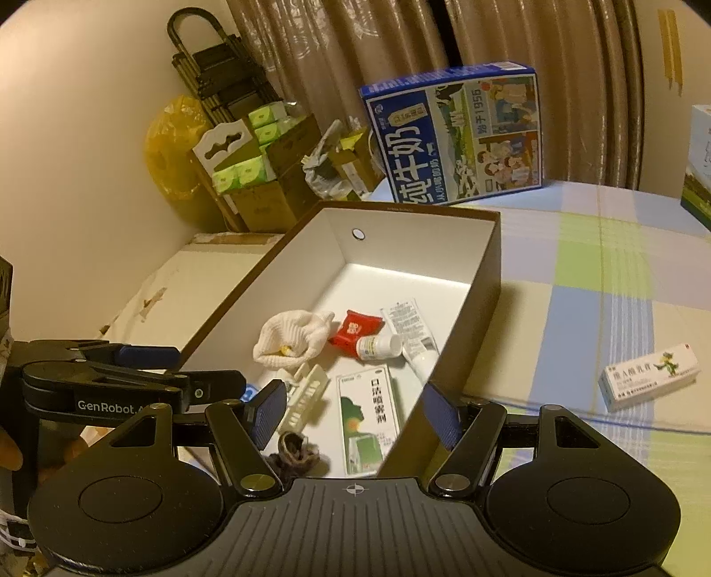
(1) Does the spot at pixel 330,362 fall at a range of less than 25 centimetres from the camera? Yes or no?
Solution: No.
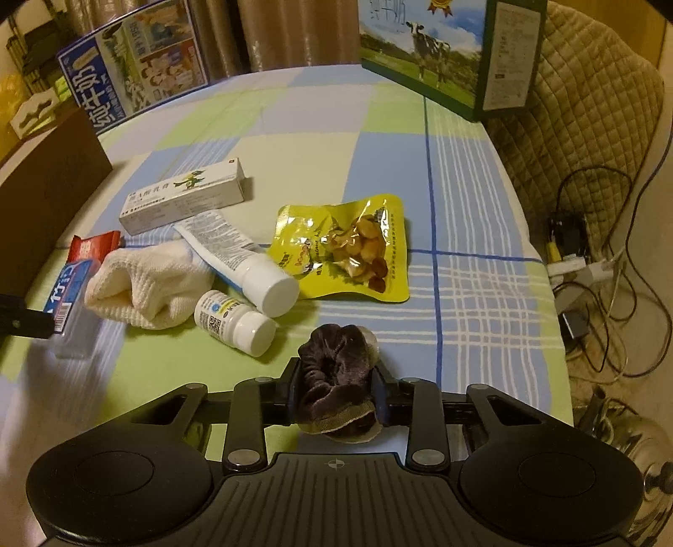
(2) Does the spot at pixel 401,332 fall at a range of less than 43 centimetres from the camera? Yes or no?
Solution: Yes.
